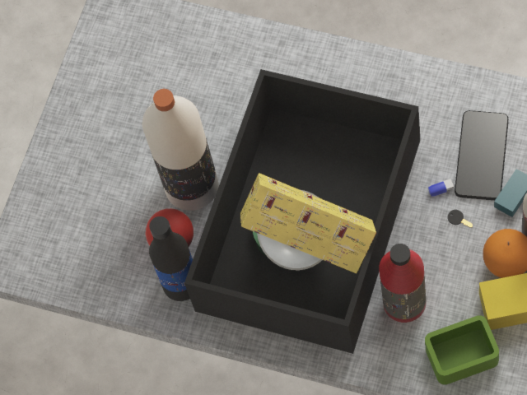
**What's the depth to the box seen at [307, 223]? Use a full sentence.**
The distance between the lens and the box seen at [307, 223] is 2.84 m.

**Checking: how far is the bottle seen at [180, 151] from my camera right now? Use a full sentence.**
The camera is separated from the bottle seen at [180, 151] by 2.86 m.

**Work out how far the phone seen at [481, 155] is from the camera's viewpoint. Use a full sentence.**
The z-distance from the camera to the phone seen at [481, 155] is 3.03 m.

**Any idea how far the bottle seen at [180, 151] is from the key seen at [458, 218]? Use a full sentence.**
As the crow flies, the bottle seen at [180, 151] to the key seen at [458, 218] is 0.47 m.

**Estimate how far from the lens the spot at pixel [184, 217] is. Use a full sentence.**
The z-distance from the camera to the spot at pixel [184, 217] is 2.98 m.

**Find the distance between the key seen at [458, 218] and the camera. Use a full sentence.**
The camera sees the key seen at [458, 218] at a depth of 3.00 m.

